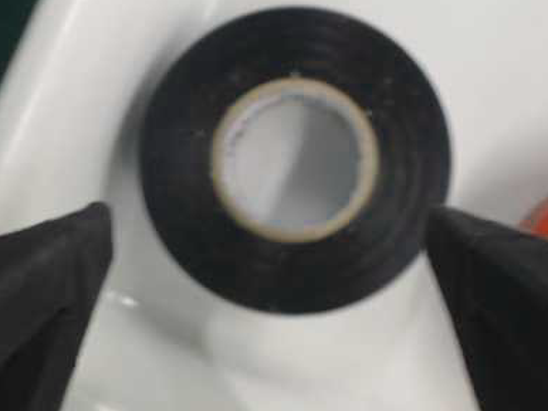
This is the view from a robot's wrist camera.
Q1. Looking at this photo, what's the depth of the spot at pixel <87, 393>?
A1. 19.0 centimetres

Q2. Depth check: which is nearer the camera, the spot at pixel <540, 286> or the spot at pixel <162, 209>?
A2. the spot at pixel <540, 286>

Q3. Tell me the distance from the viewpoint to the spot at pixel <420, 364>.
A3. 21.3 centimetres

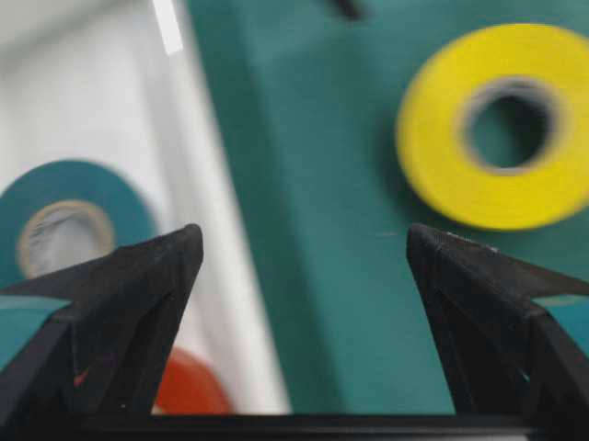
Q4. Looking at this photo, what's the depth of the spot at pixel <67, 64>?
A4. 28.3 centimetres

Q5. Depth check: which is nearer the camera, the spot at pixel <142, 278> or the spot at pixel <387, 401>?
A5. the spot at pixel <142, 278>

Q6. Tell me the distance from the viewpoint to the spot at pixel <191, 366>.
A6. 23.6 centimetres

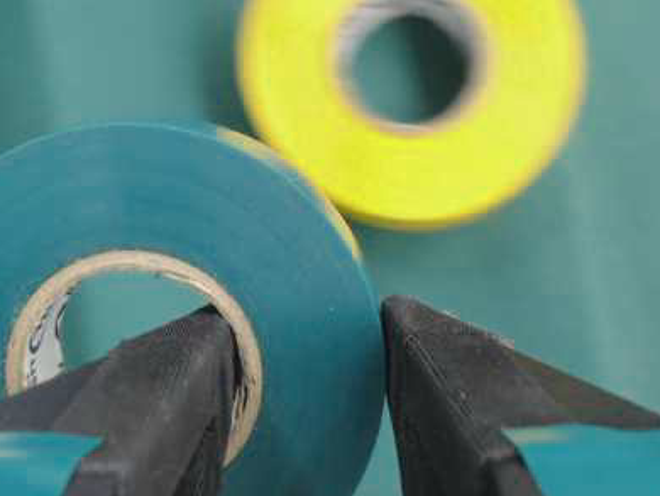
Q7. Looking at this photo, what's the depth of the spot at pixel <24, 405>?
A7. 10.8 centimetres

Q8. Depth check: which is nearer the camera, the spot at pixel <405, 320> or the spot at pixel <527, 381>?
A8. the spot at pixel <527, 381>

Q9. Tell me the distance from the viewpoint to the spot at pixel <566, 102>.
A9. 24.1 centimetres

